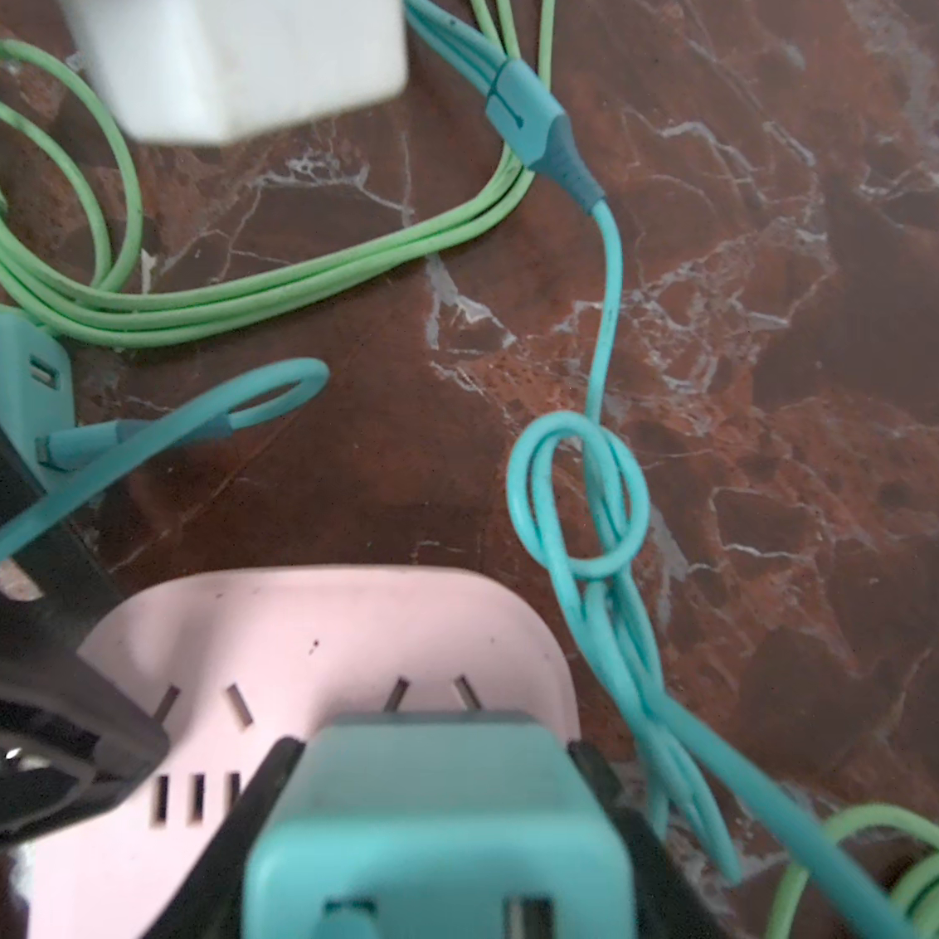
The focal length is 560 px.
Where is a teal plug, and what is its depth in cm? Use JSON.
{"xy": [440, 824], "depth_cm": 5.9}
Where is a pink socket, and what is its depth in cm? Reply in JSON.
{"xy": [323, 633], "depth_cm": 10.4}
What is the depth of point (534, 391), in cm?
14.8
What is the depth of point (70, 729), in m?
0.08
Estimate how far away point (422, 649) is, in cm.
10.5
